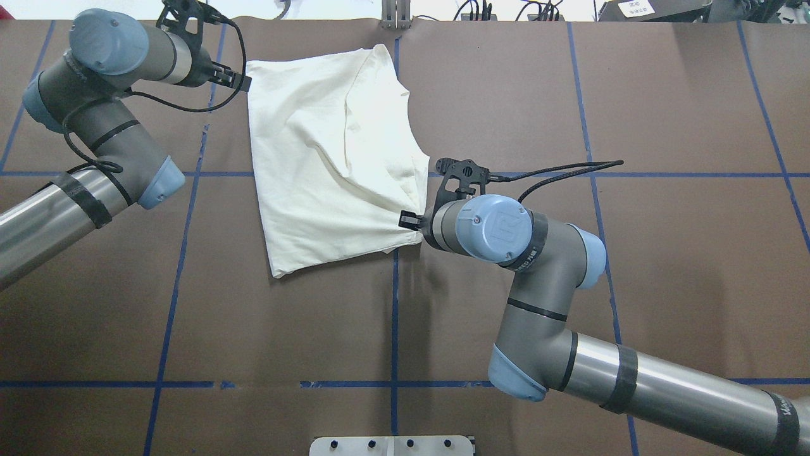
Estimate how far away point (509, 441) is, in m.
0.728
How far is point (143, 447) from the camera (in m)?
0.717
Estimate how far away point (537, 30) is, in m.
1.034
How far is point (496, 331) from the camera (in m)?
0.790
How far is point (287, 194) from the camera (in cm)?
85.9
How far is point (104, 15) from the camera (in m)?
0.530
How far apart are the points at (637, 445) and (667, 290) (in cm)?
27.9
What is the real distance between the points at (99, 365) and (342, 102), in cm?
66.1
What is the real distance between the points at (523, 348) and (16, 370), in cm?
84.3
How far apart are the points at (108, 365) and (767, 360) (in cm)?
115.0
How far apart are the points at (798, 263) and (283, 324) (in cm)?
97.9
